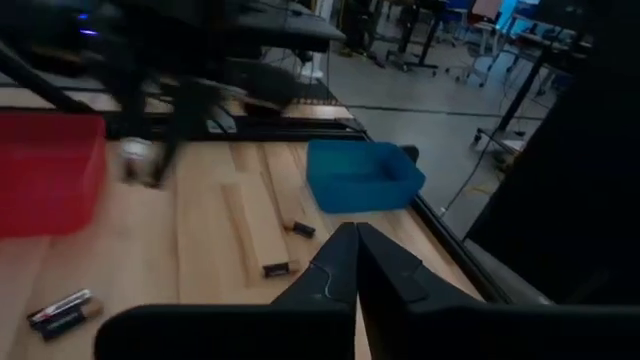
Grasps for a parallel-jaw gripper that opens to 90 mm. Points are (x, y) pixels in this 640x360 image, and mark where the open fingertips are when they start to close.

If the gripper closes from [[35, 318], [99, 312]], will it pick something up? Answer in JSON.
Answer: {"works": false, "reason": "too_narrow"}

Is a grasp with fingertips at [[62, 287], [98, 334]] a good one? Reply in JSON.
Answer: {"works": true}

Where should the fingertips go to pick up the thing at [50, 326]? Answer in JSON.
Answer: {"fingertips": [[58, 297], [79, 334]]}

